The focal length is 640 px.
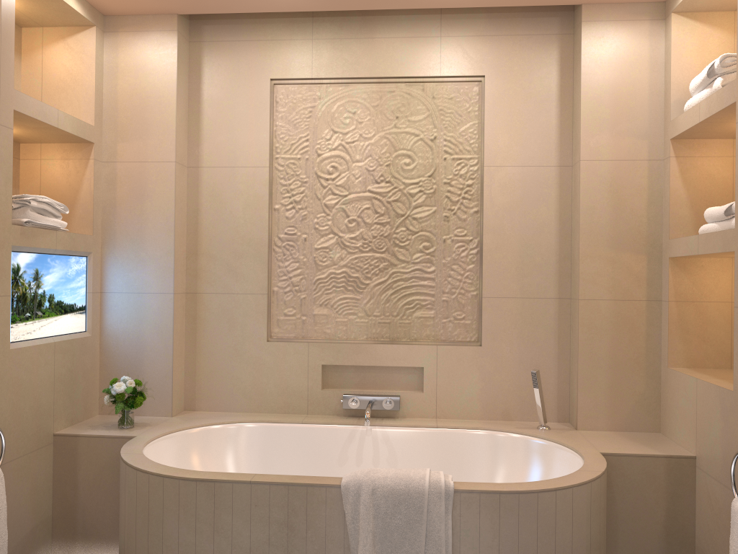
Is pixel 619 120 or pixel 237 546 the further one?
pixel 619 120

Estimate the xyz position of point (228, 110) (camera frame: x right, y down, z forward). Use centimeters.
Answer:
(-71, -85, 324)

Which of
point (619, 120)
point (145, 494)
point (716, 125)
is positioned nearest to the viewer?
point (145, 494)

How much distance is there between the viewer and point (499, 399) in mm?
3114

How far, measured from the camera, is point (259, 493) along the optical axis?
214 cm

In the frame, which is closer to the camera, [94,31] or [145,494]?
[145,494]

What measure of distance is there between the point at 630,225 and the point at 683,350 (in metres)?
0.60

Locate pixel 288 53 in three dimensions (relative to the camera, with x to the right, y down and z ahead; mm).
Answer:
(-404, -1122, 3216)

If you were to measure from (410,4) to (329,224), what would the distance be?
111cm

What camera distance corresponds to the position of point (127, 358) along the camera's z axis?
10.3 feet

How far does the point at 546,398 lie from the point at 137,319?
2028mm

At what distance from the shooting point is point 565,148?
3094 millimetres

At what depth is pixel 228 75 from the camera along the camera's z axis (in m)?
3.24

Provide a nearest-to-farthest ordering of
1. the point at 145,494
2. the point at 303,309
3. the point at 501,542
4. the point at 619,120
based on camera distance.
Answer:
the point at 501,542 → the point at 145,494 → the point at 619,120 → the point at 303,309

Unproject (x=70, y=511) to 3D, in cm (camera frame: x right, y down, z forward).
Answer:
(-128, 101, 275)

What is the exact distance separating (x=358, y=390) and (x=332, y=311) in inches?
16.4

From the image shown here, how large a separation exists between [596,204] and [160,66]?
218 cm

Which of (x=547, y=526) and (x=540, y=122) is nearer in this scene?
(x=547, y=526)

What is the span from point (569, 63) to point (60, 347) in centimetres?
270

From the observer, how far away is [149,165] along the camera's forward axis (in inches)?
123

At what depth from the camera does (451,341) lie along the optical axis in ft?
10.4

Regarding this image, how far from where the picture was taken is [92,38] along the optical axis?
10.1ft

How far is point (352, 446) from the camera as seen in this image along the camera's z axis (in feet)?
9.80
